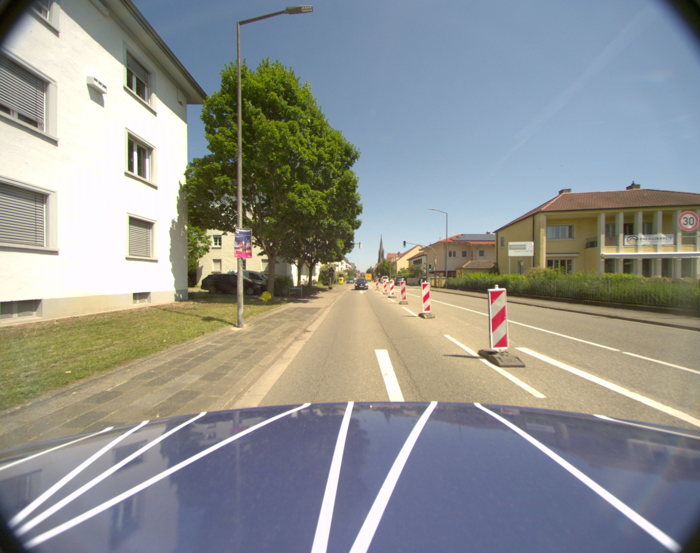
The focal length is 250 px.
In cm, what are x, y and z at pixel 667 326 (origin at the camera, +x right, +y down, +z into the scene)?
(944, 139, 733)

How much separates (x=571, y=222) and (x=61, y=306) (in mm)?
31592

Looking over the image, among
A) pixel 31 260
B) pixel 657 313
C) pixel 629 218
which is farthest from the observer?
pixel 629 218

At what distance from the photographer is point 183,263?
11693mm

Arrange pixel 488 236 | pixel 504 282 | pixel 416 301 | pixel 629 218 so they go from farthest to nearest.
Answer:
pixel 488 236, pixel 629 218, pixel 504 282, pixel 416 301

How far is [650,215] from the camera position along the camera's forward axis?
67.0 ft

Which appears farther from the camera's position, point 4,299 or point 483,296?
point 483,296

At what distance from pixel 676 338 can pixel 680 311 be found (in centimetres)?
384

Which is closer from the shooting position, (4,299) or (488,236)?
(4,299)

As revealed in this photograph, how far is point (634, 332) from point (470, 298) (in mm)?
10811

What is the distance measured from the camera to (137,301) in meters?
9.45

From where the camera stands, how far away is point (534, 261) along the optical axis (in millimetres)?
21154

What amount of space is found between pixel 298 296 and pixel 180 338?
41.8 ft

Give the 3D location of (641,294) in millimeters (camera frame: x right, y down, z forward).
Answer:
(11383, 584, 9640)

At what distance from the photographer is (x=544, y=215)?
800 inches

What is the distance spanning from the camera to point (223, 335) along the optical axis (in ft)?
21.7

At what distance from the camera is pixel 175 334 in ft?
20.6

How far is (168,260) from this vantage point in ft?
35.3

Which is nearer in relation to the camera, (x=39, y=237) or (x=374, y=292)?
(x=39, y=237)

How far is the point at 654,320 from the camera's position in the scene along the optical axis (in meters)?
8.16

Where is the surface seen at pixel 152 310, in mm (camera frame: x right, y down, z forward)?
(-7587, 1189, 9372)

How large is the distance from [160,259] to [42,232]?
384 cm

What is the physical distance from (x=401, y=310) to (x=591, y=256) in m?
20.4
